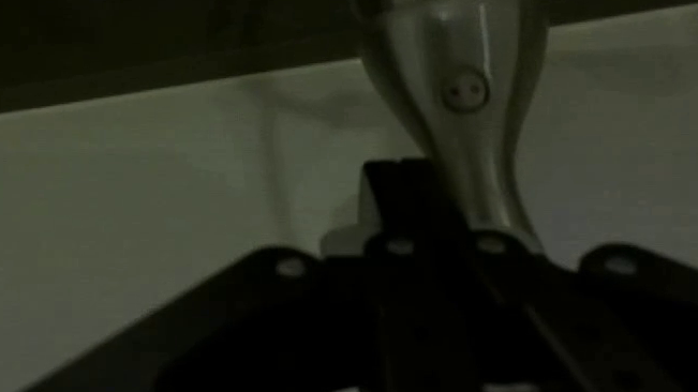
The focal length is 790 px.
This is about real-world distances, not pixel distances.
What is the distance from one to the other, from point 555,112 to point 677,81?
1.78 inches

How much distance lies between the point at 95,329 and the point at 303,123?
0.383 feet

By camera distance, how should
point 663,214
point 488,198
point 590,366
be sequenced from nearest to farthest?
1. point 590,366
2. point 488,198
3. point 663,214

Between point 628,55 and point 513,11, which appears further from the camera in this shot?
point 628,55

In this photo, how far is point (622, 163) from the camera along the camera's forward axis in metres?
0.302

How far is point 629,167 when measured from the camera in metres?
0.302

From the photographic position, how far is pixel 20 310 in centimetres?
31.2

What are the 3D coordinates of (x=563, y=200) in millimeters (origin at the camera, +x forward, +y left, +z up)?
(300, -78, -1)

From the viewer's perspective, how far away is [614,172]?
302 mm

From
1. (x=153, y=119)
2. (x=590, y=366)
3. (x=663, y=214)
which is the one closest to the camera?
(x=590, y=366)

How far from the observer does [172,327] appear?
106mm

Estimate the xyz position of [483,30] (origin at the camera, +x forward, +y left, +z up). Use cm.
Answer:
(19.0, -3.2, 4.0)

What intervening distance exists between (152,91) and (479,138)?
18.6 cm

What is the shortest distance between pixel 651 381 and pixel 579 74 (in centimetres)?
23.5

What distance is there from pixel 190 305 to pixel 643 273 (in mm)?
68

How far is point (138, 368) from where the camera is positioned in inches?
3.83

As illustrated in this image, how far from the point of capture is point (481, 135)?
0.186 metres

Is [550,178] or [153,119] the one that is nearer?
[550,178]

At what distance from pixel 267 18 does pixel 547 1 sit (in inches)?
4.43

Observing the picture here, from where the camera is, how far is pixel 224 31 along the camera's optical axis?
328 mm

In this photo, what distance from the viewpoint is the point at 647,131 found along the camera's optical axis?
30.5 centimetres

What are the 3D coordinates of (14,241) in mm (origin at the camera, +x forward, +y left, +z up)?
(320, 140, -19)

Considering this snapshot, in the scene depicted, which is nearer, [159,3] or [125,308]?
[125,308]
